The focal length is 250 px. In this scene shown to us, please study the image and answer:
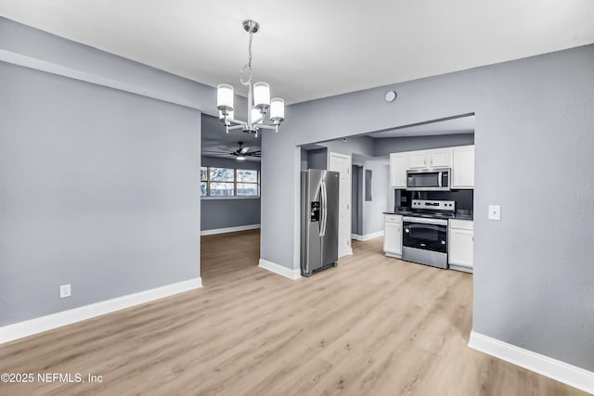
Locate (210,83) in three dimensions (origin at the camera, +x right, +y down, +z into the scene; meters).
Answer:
(-1.10, -1.46, 3.18)

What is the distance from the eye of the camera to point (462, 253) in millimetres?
4379

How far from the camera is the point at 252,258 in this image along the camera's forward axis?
5215mm

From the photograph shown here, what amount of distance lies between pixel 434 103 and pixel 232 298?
3.28 m

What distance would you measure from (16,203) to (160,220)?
1.26m

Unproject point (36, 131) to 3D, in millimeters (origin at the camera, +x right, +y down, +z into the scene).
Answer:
(-2504, -643, 2410)

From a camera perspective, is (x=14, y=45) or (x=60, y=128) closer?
(x=14, y=45)

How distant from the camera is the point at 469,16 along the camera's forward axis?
1780mm

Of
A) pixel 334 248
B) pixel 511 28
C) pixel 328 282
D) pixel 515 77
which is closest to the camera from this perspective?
pixel 511 28

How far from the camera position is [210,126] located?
530cm

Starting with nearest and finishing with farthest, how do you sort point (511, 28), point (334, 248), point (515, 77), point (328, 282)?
point (511, 28) → point (515, 77) → point (328, 282) → point (334, 248)

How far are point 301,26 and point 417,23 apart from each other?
2.90 feet

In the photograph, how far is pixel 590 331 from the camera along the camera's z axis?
1867mm

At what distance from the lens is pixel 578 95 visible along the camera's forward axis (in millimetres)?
1915

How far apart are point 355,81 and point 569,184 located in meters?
2.15

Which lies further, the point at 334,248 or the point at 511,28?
the point at 334,248

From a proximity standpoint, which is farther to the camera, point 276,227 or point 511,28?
point 276,227

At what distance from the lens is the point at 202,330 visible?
8.27 ft

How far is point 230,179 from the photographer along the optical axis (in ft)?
28.8

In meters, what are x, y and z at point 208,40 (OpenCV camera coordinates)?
(-0.79, -1.40, 2.23)

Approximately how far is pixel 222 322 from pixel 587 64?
3.89 metres

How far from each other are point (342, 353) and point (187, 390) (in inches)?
48.9

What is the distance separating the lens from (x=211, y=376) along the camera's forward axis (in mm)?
1903
